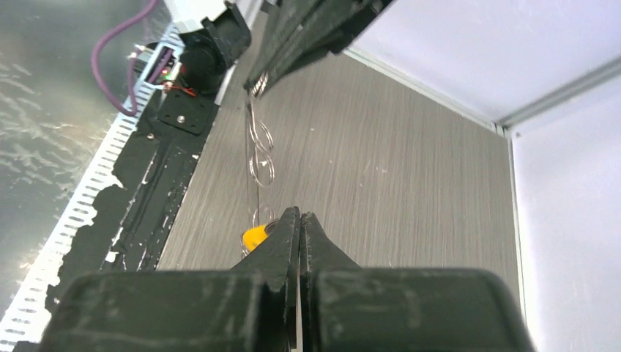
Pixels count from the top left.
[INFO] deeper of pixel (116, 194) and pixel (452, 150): pixel (452, 150)
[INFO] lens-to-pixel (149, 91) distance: 49.4 cm
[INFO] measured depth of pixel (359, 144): 63.0 cm
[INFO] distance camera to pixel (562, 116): 75.9 cm
